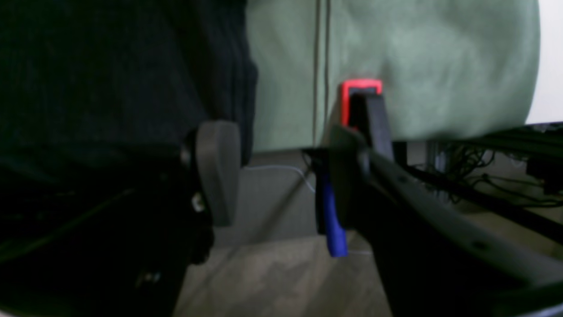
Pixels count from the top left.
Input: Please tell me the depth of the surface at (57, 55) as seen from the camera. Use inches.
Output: 5.9 in, roughly.
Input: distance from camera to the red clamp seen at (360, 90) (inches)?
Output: I'd say 6.8 in.
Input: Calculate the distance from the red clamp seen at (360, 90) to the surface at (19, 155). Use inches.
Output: Around 9.2 in, point to point.
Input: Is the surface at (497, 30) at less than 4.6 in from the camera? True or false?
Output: false
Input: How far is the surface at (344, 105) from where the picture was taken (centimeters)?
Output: Close to 17.5 cm.
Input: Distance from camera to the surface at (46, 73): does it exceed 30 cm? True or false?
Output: false
